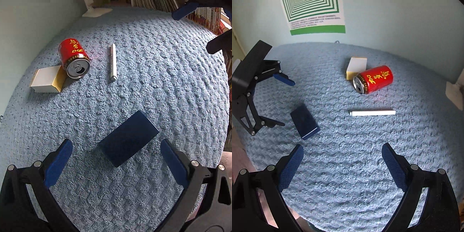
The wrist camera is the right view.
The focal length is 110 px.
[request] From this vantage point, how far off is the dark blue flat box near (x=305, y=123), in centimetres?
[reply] It's 23.4 cm away.
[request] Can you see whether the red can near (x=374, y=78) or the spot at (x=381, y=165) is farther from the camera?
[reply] The red can near (x=374, y=78) sits farther back.
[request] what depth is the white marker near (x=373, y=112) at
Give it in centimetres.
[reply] That's 25.0 cm.
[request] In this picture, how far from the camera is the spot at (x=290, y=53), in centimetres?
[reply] About 48.9 cm.
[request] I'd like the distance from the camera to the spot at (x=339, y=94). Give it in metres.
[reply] It's roughly 0.293 m from the lens.
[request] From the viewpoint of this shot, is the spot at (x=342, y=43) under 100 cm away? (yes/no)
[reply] yes
